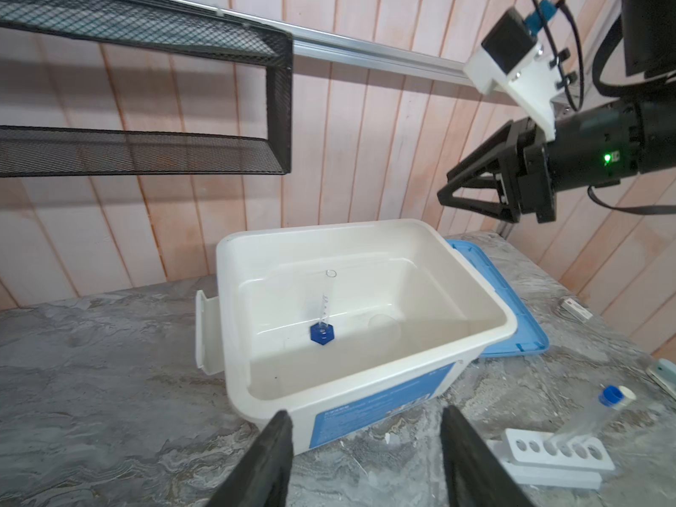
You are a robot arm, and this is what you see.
Question: How far would my fingertips travel in a straight line to get to the white bin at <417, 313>, in centimeters?
Answer: about 42.9 cm

Question: How far must I translate sideways so my jaws align with the blue cap at <612, 396>, in centimeters?
Answer: 26.6 cm right

Question: How far must the end effector move forward until its tips are level with the blue cap at <612, 396>, in centimeters?
Answer: about 14.5 cm

